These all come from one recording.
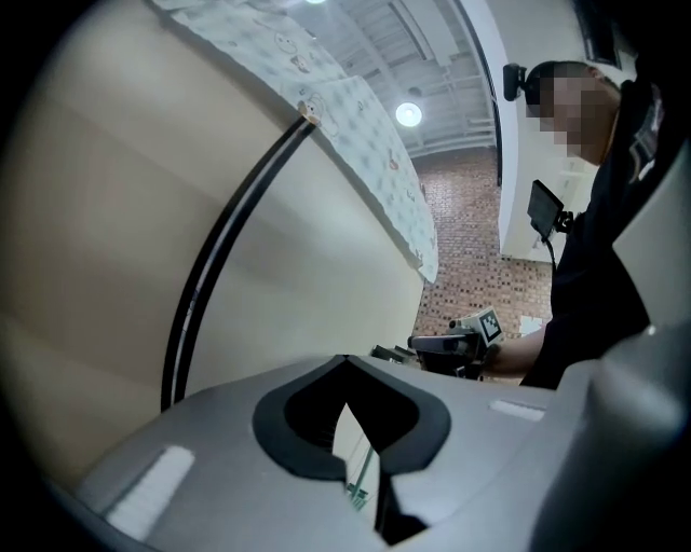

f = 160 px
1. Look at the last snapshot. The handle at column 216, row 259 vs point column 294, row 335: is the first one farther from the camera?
No
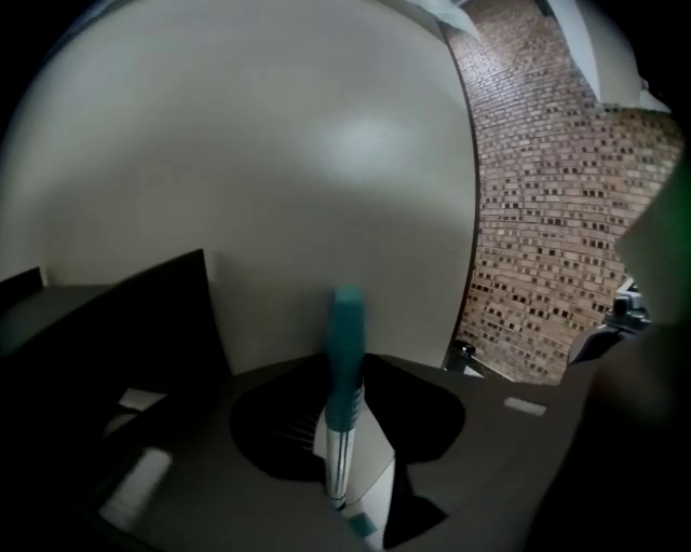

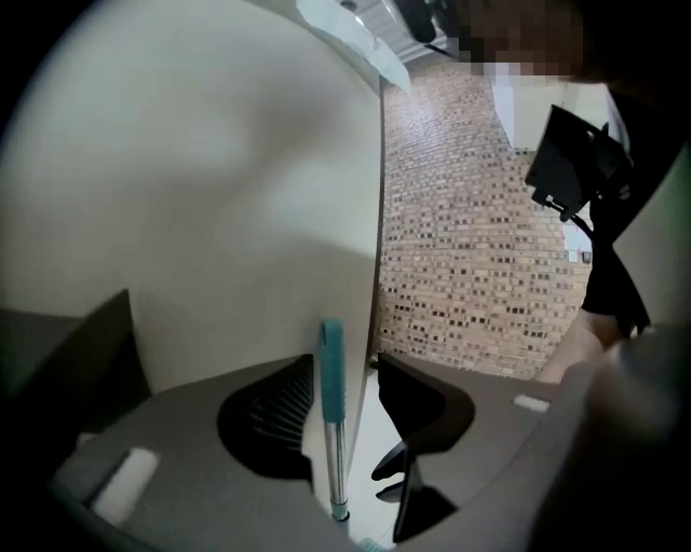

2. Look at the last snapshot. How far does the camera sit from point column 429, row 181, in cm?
156.5 centimeters
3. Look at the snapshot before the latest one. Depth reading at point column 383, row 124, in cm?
8.8 centimeters
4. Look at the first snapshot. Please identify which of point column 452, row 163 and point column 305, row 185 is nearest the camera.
Point column 305, row 185
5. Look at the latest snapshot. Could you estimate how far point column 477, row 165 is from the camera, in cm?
121.4 centimeters
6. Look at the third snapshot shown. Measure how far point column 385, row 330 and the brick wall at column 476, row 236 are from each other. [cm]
135.8 centimeters
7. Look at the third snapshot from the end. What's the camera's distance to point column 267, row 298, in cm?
22.3 centimeters
